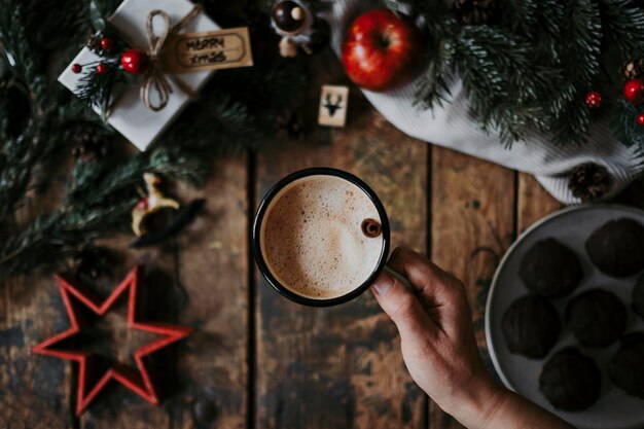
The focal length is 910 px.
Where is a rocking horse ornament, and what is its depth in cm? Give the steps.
Pixel: (154, 211)
Opposite edges: (130, 245), (202, 199)
Size in pixels = sqrt((202 - 130)^2 + (245 - 199)^2) = 85 px
Real size ≈ 8.0 cm
Depth = focal length * real size / size in pixels = 910 * 8.0 / 85 = 85.6 cm
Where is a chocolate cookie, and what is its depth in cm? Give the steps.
Pixel: (550, 269)
Opposite edges: (522, 259), (580, 279)
Size in pixels = sqrt((580 - 522)^2 + (279 - 259)^2) = 61 px
Real size ≈ 5.5 cm
Depth = focal length * real size / size in pixels = 910 * 5.5 / 61 = 82.0 cm
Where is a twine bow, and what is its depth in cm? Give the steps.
Pixel: (154, 62)
Opposite edges: (152, 110), (167, 13)
Size in pixels = sqrt((167 - 152)^2 + (110 - 13)^2) = 98 px
Real size ≈ 8.4 cm
Depth = focal length * real size / size in pixels = 910 * 8.4 / 98 = 78.0 cm
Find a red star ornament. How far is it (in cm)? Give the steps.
Pixel: (86, 357)
Opposite edges: (56, 279), (156, 396)
Size in pixels = sqrt((156 - 56)^2 + (396 - 279)^2) = 154 px
Real size ≈ 14.3 cm
Depth = focal length * real size / size in pixels = 910 * 14.3 / 154 = 84.5 cm
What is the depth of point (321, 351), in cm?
86.5
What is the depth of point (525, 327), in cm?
80.7
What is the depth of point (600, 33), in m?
0.737
